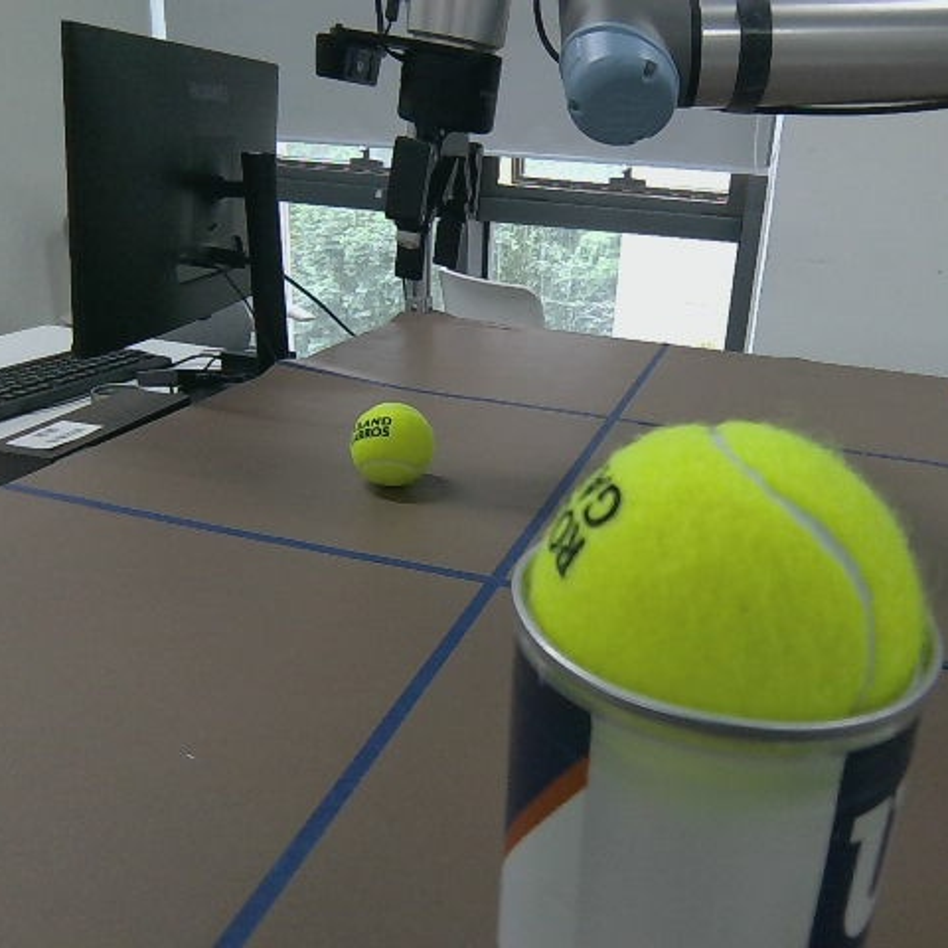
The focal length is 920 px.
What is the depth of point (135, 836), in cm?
38.3
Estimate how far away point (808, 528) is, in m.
0.140
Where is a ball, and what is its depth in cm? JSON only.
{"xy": [727, 573], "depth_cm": 13.7}
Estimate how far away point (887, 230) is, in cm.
226.7
